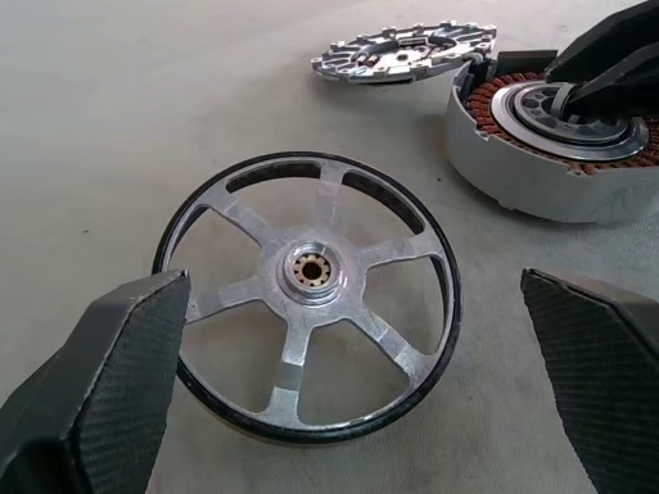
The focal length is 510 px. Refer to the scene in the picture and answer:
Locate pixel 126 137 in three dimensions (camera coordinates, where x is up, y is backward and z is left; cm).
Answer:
(4.6, -20.7, 8.5)

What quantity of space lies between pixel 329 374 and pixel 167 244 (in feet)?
0.186

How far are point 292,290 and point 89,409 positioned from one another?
2.66 inches

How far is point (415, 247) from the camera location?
0.136 metres

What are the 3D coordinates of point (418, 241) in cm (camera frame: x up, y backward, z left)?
(0.1, -13.7, -2.3)

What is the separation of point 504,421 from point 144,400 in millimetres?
92

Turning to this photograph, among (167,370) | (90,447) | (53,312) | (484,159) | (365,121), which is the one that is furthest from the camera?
(365,121)

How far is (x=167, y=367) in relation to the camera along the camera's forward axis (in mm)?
88

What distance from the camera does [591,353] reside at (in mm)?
80

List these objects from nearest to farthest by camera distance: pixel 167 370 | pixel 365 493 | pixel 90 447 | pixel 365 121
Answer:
1. pixel 90 447
2. pixel 167 370
3. pixel 365 493
4. pixel 365 121

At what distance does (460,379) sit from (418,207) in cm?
4.8

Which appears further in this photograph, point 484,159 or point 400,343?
point 484,159

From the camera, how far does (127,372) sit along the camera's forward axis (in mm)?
70

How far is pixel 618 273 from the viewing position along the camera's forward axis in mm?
167

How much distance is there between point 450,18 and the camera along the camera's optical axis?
0.297 metres

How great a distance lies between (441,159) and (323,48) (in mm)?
108

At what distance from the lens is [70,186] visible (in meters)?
0.183

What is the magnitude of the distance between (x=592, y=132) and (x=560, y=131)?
0.037 ft

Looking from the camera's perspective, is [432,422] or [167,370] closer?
[167,370]

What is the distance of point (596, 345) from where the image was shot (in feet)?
0.258

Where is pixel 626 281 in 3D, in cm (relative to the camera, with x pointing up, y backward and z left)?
(-1.1, -16.4, -9.3)

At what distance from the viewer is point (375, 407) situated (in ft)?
0.423

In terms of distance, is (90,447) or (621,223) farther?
(621,223)
